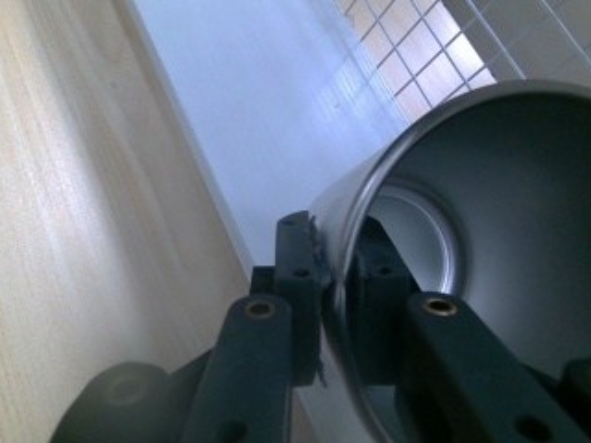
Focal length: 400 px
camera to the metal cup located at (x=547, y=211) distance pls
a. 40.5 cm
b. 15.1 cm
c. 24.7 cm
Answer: b
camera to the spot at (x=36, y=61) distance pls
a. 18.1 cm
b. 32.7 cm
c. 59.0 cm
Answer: a
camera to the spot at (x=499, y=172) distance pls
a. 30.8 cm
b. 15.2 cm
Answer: b
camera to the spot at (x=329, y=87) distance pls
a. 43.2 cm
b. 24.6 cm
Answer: b
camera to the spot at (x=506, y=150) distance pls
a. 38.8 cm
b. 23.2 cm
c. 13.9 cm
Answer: c
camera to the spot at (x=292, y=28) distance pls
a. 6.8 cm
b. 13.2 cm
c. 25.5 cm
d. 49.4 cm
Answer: c
